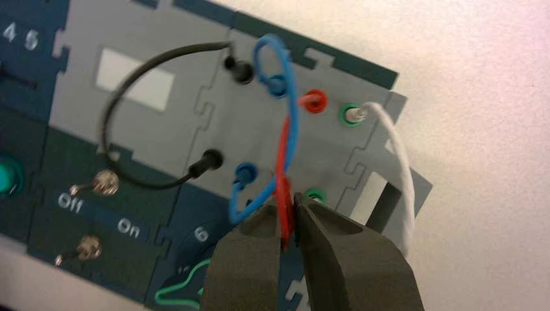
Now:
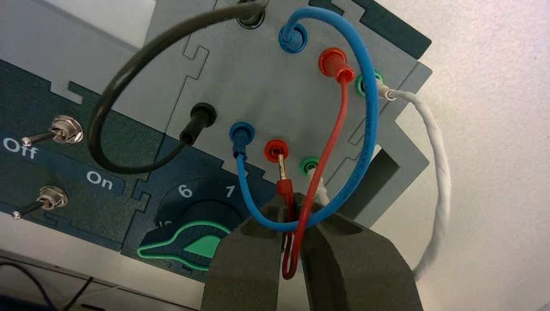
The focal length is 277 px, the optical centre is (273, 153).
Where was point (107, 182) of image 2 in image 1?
[134, 230]
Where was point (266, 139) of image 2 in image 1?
[268, 176]
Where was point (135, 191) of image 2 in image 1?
[157, 237]
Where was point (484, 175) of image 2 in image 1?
[526, 211]
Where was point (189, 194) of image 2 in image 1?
[205, 237]
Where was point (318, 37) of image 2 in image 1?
[299, 83]
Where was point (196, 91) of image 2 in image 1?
[205, 139]
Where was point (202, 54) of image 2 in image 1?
[209, 108]
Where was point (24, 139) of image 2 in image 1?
[71, 188]
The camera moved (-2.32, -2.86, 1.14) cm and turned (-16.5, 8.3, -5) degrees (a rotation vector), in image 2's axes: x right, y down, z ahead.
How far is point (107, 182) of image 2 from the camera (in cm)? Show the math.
Same point in image 1: (134, 230)
Lens distortion: small
Without the rotation = (134, 230) rotated by (16.5, -8.3, 5) degrees = (82, 137)
Disparity in y = 137 - 182 = -45 px
Pixels from centre = 137 - 153 = -16 px
Depth = (focal length * move down - pixels from centre * move ahead) / disparity = (277 * (-2.86) - (-16) * 1.14) / (-45) = (-792.22 - (-18.24)) / (-45) = -773.98 / (-45) = 17.2 cm
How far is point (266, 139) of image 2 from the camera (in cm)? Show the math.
Same point in image 1: (268, 176)
Lens distortion: small
Without the rotation = (268, 176) rotated by (16.5, -8.3, 5) degrees = (228, 93)
Disparity in y = 93 - 139 = -46 px
Pixels from centre = 93 - 153 = -60 px
Depth = (focal length * move down - pixels from centre * move ahead) / disparity = (277 * (-2.86) - (-60) * 1.14) / (-46) = (-792.22 - (-68.4)) / (-46) = -723.82 / (-46) = 15.7 cm
